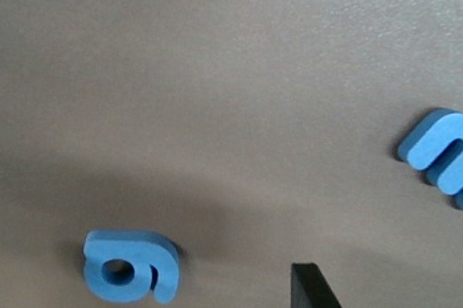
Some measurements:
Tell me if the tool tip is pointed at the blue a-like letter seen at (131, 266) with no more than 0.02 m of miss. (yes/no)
Yes.
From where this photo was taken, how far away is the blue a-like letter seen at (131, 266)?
~0.181 m.
